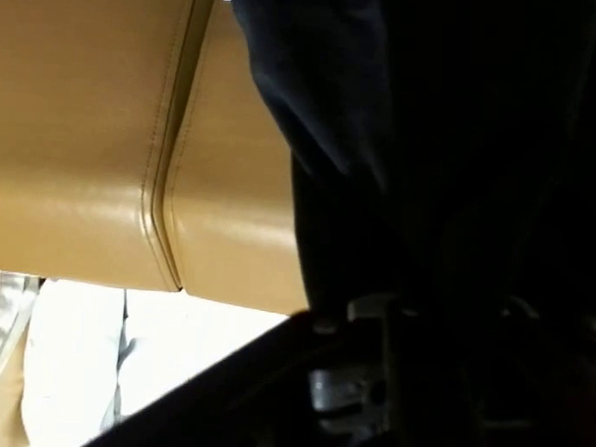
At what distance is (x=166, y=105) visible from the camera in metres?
0.493

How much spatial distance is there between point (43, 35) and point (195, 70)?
13.6cm

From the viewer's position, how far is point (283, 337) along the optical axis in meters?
0.118

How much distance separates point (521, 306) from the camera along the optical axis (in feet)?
0.434

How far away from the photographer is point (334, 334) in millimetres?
120

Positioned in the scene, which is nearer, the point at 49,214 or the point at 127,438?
the point at 127,438

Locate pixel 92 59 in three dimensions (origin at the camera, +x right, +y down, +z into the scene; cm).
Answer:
(-16.6, -13.2, 51.3)

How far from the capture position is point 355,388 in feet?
0.401

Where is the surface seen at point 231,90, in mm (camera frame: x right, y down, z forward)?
(-52, -104, 491)

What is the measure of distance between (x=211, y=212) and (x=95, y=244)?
4.58 inches

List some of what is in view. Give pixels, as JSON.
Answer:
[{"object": "garment", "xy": [487, 86]}]

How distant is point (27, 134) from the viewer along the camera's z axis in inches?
19.94

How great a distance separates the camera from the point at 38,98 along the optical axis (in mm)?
513

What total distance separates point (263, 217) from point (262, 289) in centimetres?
8.4

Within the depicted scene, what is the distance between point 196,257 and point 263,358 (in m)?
0.407

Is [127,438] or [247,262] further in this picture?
[247,262]

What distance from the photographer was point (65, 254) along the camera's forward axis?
1.788ft
